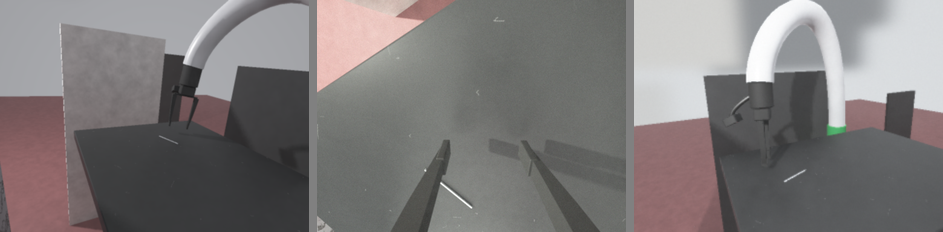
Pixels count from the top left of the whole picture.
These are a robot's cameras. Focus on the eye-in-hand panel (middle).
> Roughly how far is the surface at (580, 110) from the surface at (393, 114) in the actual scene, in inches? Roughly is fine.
roughly 7 inches
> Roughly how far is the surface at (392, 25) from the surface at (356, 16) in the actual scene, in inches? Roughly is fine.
roughly 8 inches
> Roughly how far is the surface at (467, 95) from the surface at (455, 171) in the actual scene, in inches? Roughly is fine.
roughly 4 inches
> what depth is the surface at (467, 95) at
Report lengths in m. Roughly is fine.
roughly 0.15 meters
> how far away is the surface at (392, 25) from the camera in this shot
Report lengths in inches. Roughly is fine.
roughly 32 inches
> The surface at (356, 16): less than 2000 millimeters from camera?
yes
